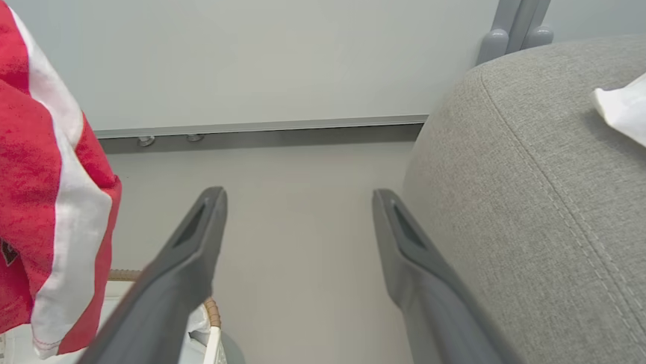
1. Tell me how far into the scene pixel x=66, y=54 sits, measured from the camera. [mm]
565
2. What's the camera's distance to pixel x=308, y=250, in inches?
23
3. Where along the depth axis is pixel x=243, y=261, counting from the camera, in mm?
574
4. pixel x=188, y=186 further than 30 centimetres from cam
yes
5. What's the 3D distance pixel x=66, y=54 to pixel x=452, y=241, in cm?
65
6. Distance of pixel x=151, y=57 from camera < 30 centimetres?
no
